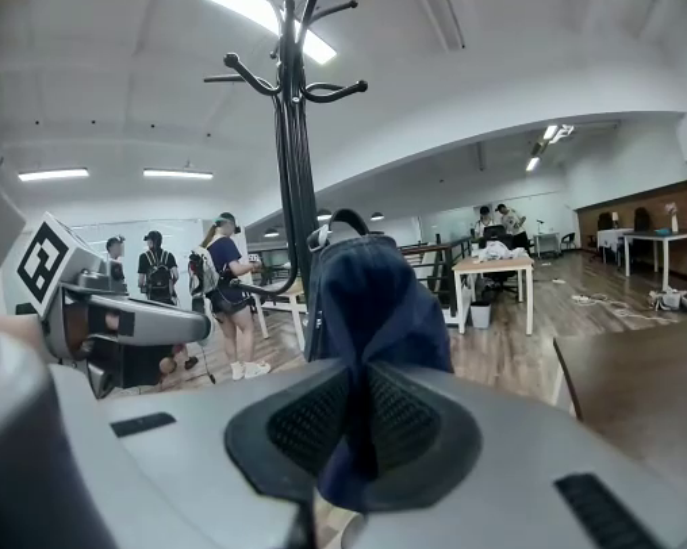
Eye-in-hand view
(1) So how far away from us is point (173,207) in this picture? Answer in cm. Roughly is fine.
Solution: 369
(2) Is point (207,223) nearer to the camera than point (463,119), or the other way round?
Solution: point (463,119)
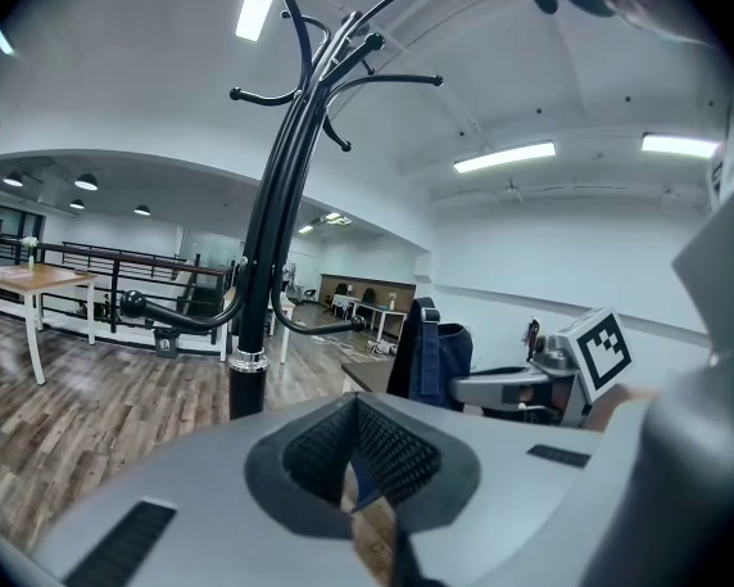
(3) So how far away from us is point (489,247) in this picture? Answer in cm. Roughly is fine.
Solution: 297
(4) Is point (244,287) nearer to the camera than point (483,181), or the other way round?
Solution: point (244,287)
